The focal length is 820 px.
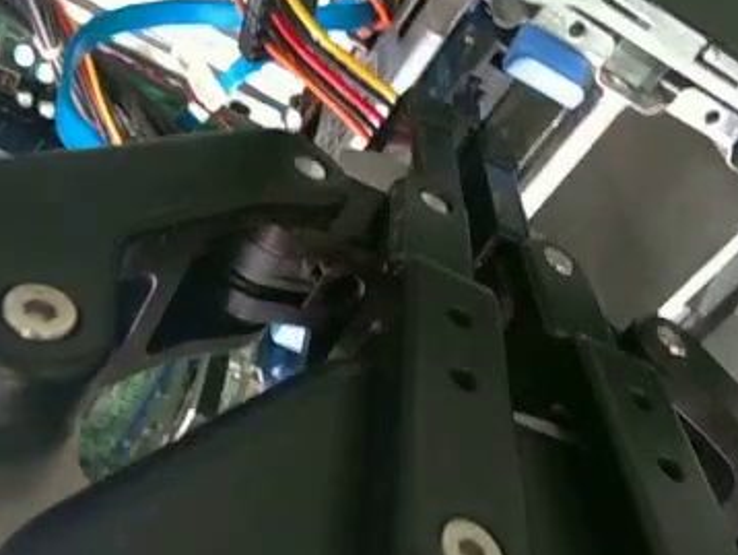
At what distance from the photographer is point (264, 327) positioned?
0.115 meters

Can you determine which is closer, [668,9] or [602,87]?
[668,9]

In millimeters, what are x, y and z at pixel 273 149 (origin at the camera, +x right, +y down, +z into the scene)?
(-13, -18, 113)

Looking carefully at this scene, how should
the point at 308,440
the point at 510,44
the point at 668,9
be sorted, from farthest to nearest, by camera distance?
the point at 510,44 → the point at 668,9 → the point at 308,440

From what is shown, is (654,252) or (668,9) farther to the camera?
(654,252)

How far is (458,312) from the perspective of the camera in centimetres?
9.6

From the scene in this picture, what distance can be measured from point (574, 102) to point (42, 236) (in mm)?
113

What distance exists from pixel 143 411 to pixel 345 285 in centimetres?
33.3

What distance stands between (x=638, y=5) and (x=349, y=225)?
7.0 cm

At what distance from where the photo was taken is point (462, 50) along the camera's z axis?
170mm

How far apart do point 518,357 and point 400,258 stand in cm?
2.7

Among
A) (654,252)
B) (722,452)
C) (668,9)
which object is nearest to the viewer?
(722,452)

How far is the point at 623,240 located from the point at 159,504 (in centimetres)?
20.7

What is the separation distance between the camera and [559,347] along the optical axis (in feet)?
0.362

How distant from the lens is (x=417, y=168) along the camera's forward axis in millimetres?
131

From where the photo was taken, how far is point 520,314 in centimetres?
12.1

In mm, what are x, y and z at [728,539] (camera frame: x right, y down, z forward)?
(36, 26, 84)

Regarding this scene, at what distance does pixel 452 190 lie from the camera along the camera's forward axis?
12.9 cm

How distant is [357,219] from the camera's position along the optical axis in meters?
0.118

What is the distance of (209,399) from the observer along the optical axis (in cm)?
34.9

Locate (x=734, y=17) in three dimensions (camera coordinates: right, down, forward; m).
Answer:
(0.064, -0.045, 0.137)

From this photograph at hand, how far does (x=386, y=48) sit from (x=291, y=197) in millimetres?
100
